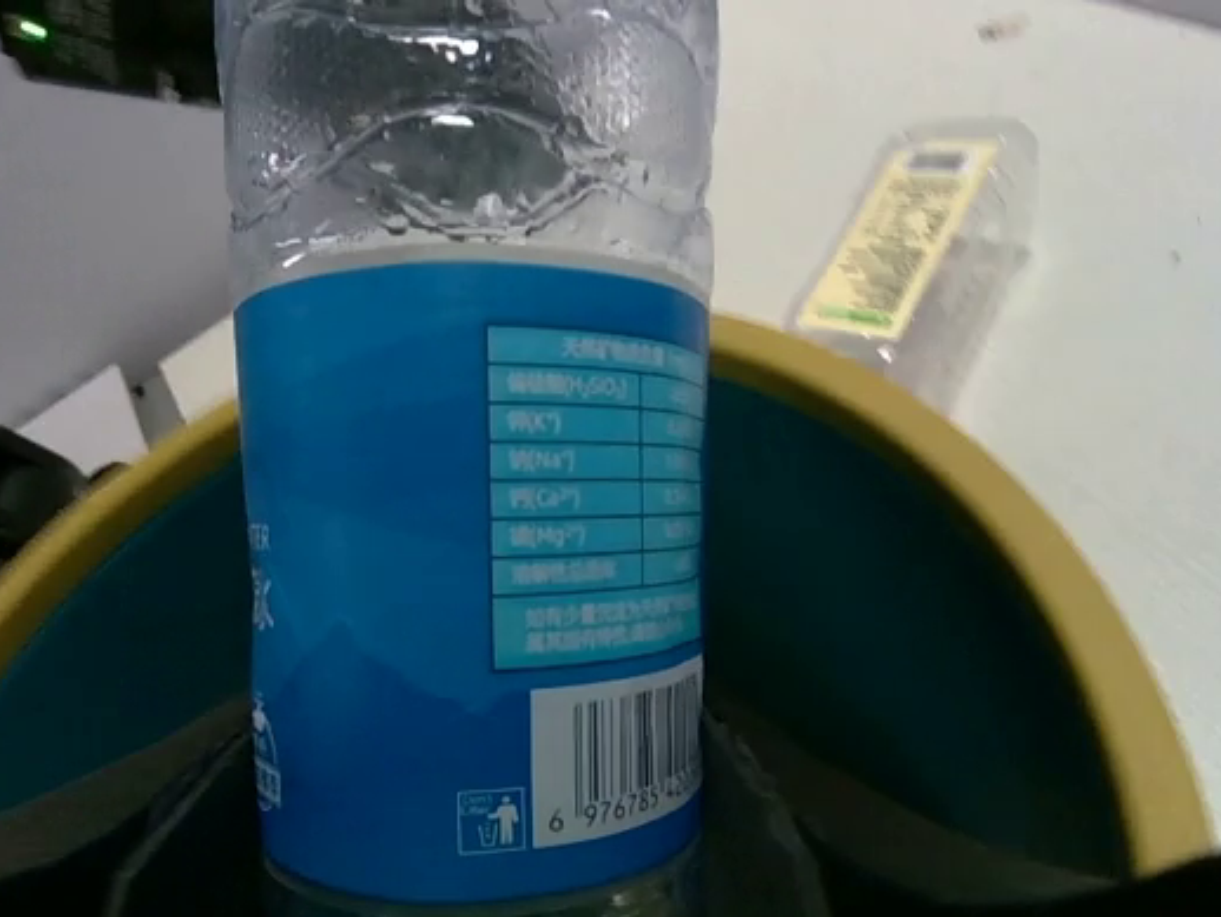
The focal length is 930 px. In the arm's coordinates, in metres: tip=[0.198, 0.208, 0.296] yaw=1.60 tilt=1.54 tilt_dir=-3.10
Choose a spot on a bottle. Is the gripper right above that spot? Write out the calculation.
Bottle: at (470, 177)
Going straight down, the gripper lands at: (496, 682)
Gap right in the picture ≈ 0.023 m (as if seen from straight overhead; perspective puts the point's pixel left of the landing spot)
Gap up in the picture ≈ 0.014 m
Picture right, in the arm's axes = (cos(yaw), sin(yaw)) = (cos(1.60), sin(1.60)) = (-0.029, 1.000)
Picture up, in the arm's axes = (-sin(yaw), cos(yaw)) = (-1.000, -0.029)
Move = gap right × picture right + gap up × picture up = 0.023 × (-0.029, 1.000) + 0.014 × (-1.000, -0.029) = (-0.015, 0.023) m
Target = tip + move = (0.198, 0.208) + (-0.015, 0.023) = (0.183, 0.231) m
Length of the move = √((-0.015)² + 0.023²) = 0.027 m
Lined up (within 0.02 m)? 0.027 ≥ 0.02, so no
